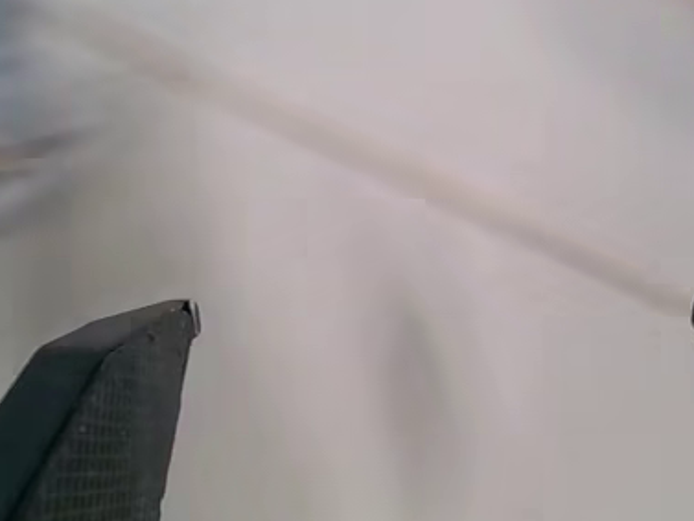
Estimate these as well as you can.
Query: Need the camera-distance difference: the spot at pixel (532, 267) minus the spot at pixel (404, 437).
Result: 1.8 in more distance.
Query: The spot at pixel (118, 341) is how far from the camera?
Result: I'd estimate 3.1 in.
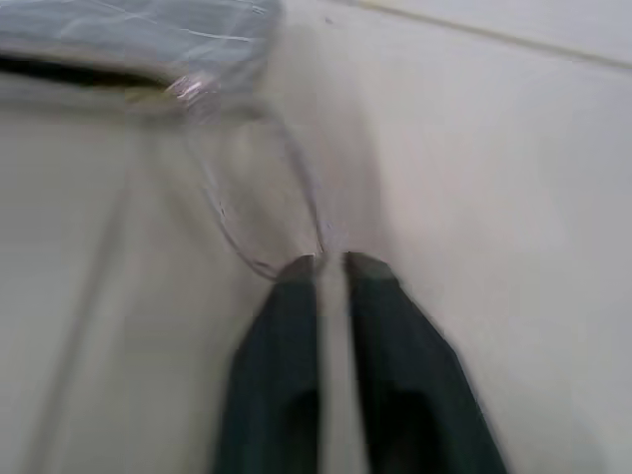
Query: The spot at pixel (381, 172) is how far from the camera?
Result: I'd estimate 5.4 in.
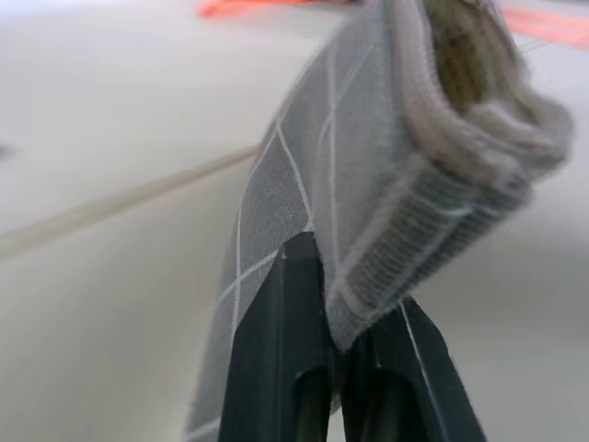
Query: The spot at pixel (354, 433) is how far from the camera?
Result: I'd estimate 2.6 in.
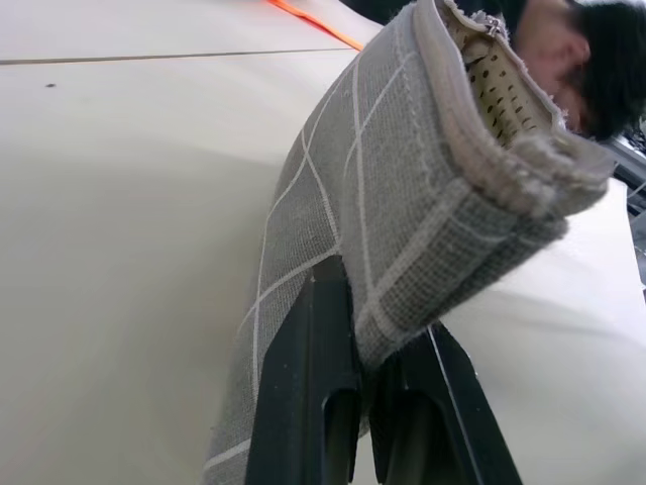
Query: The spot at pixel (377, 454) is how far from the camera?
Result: I'd estimate 2.7 in.
